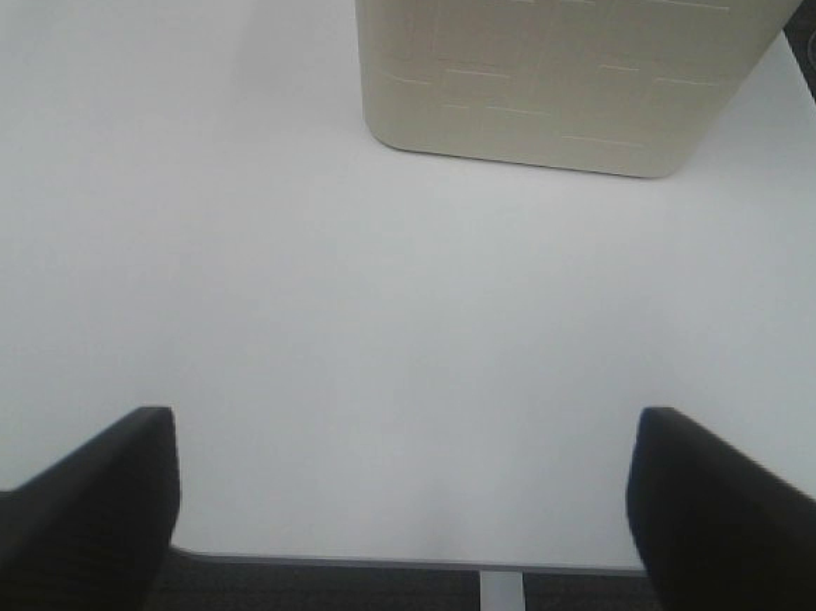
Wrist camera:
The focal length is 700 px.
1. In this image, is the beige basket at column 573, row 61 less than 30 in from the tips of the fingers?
Yep
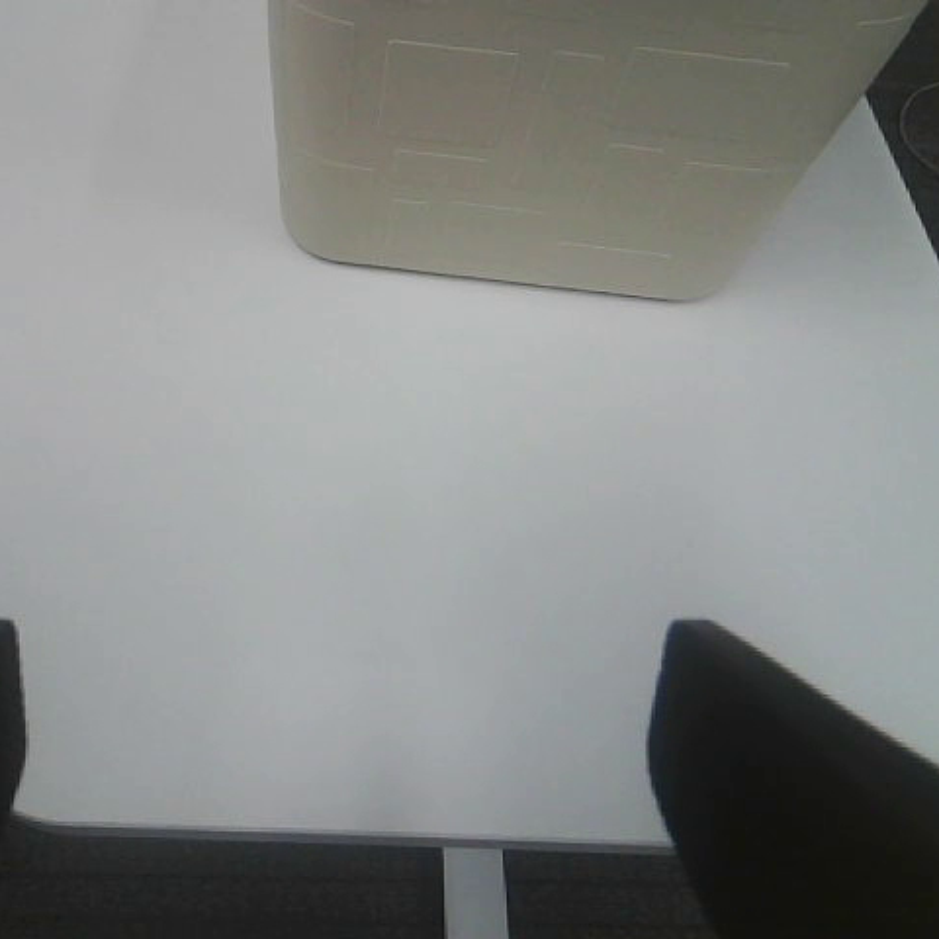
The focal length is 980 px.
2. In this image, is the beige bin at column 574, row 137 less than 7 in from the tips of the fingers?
Nope
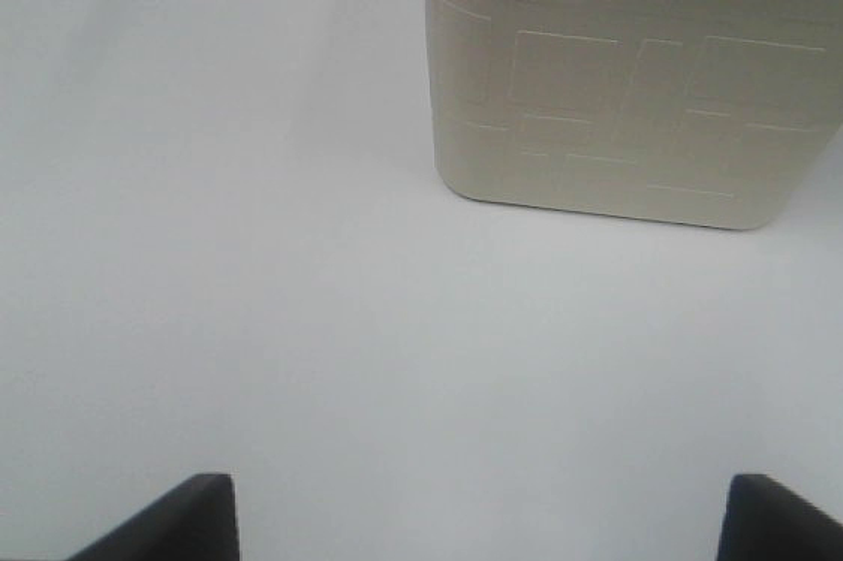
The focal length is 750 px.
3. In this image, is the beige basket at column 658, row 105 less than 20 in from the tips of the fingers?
Yep
